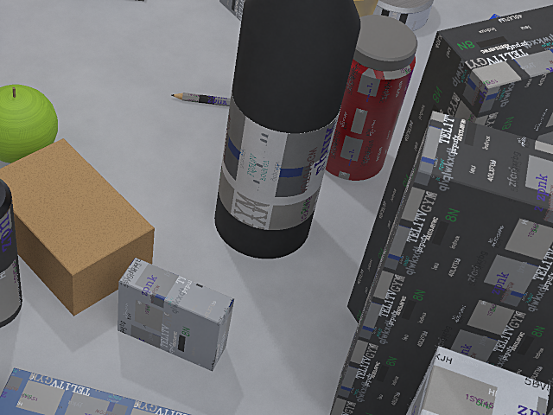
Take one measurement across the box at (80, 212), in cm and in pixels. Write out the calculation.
Physical span: about 9.6 cm
Edge pixels: (25, 262), (110, 185)
Span in the image = sqrt((110 - 25)^2 + (262 - 185)^2) = 115 px
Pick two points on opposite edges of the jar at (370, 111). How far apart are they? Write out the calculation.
Physical span: about 15.9 cm
Edge pixels: (355, 180), (392, 18)
Span in the image = sqrt((392 - 355)^2 + (180 - 18)^2) = 166 px
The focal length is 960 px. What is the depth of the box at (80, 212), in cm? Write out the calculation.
Distance from the camera = focal length * physical span / span in the image = 960 * 9.6 / 115 = 80.1 cm
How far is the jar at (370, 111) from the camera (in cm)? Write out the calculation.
Distance from the camera = focal length * physical span / span in the image = 960 * 15.9 / 166 = 92.0 cm
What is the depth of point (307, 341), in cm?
79.7
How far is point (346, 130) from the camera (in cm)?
87.8
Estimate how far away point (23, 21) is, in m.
1.019
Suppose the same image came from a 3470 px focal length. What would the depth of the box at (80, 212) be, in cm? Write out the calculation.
Distance from the camera = focal length * physical span / span in the image = 3470 * 9.6 / 115 = 289.7 cm
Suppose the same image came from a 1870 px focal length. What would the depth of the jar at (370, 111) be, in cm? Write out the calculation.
Distance from the camera = focal length * physical span / span in the image = 1870 * 15.9 / 166 = 179.1 cm
